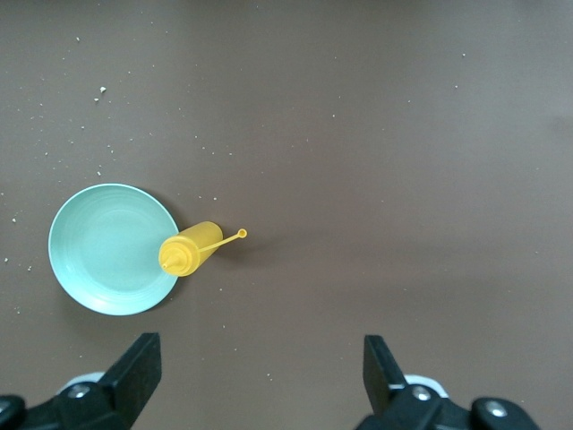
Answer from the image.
distance from pixel (260, 222) to pixel (204, 255) in millimetres?
133 mm
Find the depth of pixel (523, 333). In millimetres, please.
551 mm
What is the direct line distance between pixel (141, 263) and pixel (389, 203) in millimetres?
390 mm
